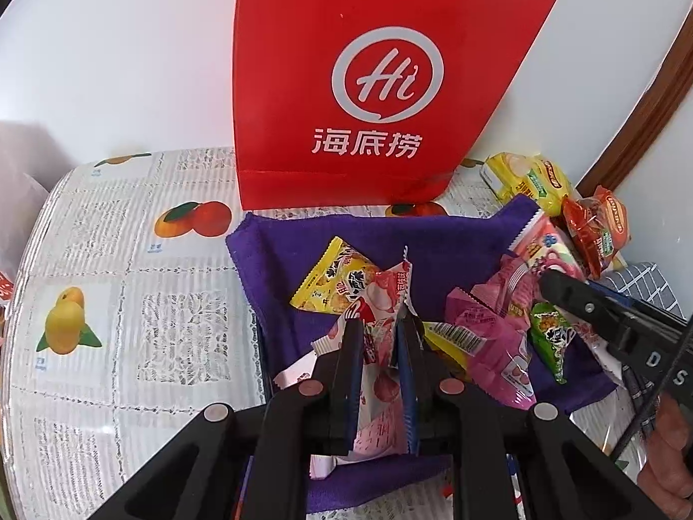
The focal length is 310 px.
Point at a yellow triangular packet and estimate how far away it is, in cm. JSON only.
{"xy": [334, 278], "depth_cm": 23.0}
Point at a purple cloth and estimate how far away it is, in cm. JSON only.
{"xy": [294, 247], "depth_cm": 24.7}
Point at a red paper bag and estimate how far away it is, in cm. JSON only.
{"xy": [364, 67], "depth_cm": 18.9}
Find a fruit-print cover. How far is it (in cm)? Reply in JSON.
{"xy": [134, 303], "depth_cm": 19.4}
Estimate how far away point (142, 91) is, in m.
0.23
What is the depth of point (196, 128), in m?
0.30
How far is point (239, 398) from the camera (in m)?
0.18
